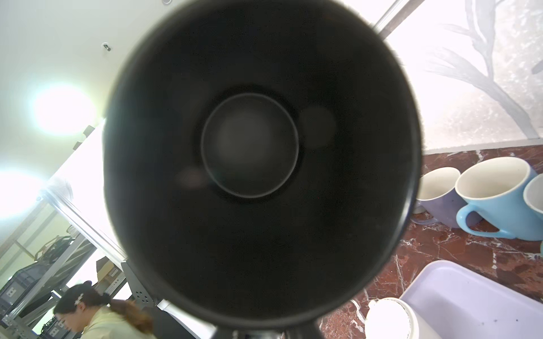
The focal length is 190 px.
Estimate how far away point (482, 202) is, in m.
0.282
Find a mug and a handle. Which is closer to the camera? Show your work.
Mug: pixel (445, 210), depth ≈ 36.9 cm
Handle: pixel (468, 208), depth ≈ 29.7 cm
Compare the depths: 29.7 < 36.9
Answer: handle
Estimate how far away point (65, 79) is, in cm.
164.6
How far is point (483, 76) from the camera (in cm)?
39.9
